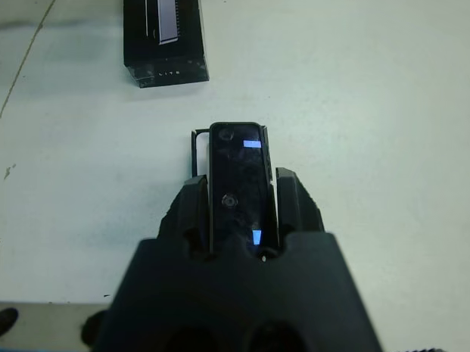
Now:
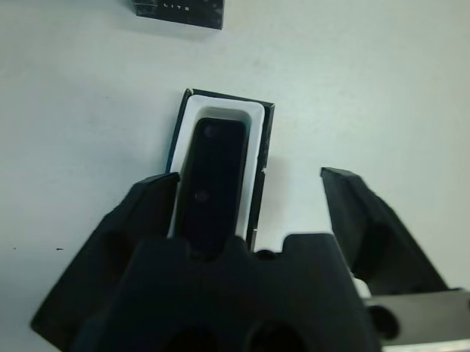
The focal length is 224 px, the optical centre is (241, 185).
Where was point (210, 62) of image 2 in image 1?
[205, 107]
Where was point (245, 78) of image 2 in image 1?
[237, 112]
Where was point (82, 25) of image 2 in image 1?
[98, 106]
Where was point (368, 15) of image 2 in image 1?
[329, 33]
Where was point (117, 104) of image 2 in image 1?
[137, 159]
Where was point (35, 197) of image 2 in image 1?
[80, 254]
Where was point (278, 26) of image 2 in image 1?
[254, 65]
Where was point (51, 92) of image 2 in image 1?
[82, 163]
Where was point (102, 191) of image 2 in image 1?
[136, 235]
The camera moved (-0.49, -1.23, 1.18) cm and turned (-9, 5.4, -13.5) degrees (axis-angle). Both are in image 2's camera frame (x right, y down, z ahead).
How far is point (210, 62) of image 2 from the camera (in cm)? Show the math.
Match in image 1: (205, 107)
Lens distortion: small
Without the rotation = (205, 107) rotated by (9, -5.4, 13.5) degrees = (205, 54)
Parallax in y = 54 - 62 = -8 px, too small to triangulate
Depth ≈ 14.6 cm
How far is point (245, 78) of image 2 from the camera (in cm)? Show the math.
Match in image 1: (237, 112)
Lens distortion: small
Without the rotation = (237, 112) rotated by (9, -5.4, 13.5) degrees = (238, 69)
Parallax in y = 69 - 78 = -9 px, too small to triangulate
Depth ≈ 14.8 cm
